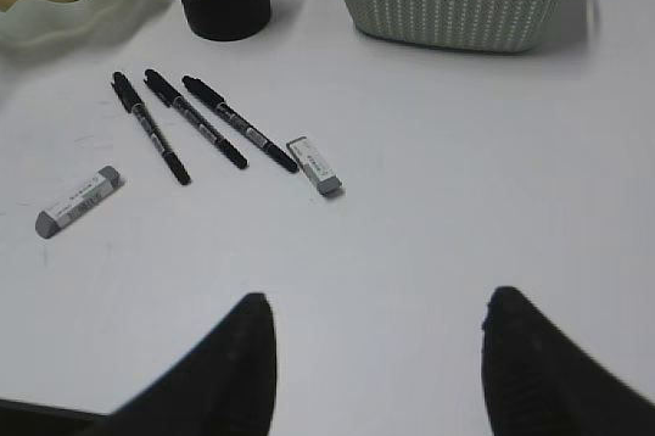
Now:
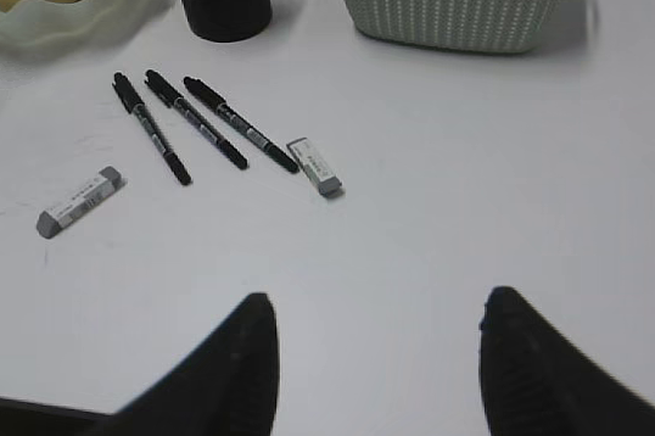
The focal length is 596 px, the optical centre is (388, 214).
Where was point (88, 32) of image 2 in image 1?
[87, 31]
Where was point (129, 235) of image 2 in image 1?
[128, 235]
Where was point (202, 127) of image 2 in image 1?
[202, 126]
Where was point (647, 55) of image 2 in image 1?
[647, 54]
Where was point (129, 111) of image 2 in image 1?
[128, 110]
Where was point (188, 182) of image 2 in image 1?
[187, 181]
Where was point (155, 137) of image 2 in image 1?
[154, 136]
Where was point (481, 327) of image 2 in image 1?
[484, 327]
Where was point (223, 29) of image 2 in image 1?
[222, 28]
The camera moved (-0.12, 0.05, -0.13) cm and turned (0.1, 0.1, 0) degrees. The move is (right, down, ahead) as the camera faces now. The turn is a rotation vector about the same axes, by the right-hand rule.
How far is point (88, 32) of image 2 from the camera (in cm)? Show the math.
Match in image 1: (87, 31)
Lens distortion: small
Without the rotation = (87, 31) rotated by (-0.1, -0.1, 0) degrees = (86, 32)
Shift in x = 86 − 88 = -2 px, too small to triangulate
Estimated depth ≈ 50.3 cm
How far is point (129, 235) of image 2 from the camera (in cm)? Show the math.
Match in image 1: (128, 235)
Lens distortion: small
Without the rotation = (128, 235) rotated by (-0.1, -0.1, 0) degrees = (127, 236)
Shift in x = 127 − 129 = -2 px, too small to triangulate
Estimated depth ≈ 39.3 cm
